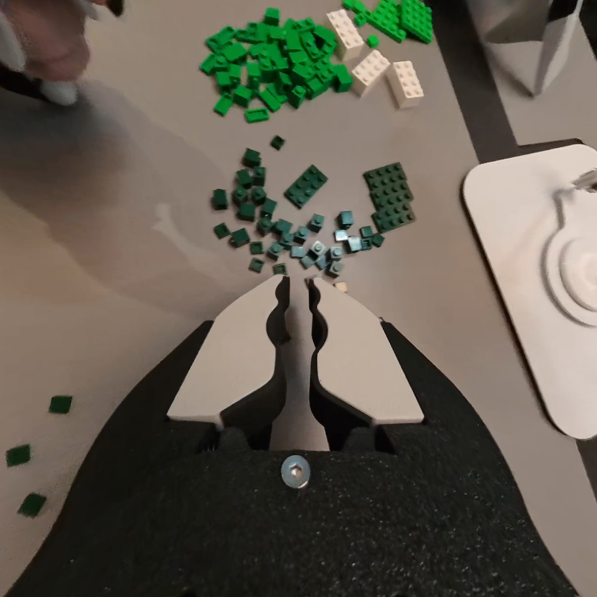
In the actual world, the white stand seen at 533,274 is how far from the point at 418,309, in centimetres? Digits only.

10.6

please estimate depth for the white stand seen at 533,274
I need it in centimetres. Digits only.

20.1

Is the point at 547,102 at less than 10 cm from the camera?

No

